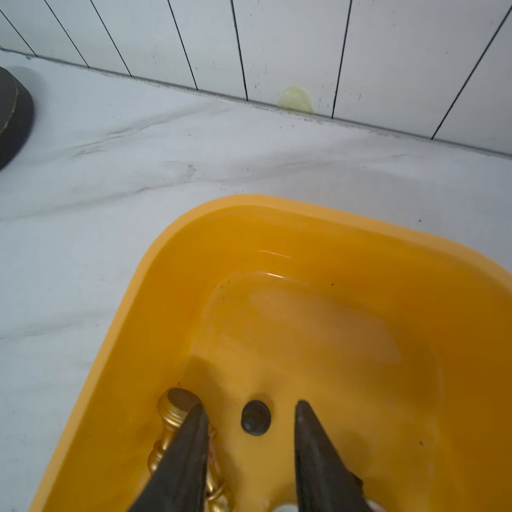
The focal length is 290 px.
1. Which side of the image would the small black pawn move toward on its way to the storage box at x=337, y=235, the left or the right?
right
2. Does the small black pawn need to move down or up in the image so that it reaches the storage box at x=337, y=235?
up
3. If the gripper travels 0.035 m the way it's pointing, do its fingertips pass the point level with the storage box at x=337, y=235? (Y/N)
N
